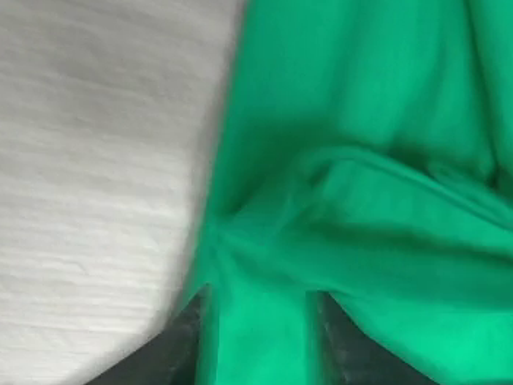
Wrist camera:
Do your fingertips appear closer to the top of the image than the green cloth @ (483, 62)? No.
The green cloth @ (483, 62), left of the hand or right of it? The green cloth @ (483, 62)? right.
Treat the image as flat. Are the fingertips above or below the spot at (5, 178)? The fingertips appear below the spot at (5, 178) in the image.
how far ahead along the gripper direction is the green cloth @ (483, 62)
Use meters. The green cloth @ (483, 62) is 0.092 meters ahead.
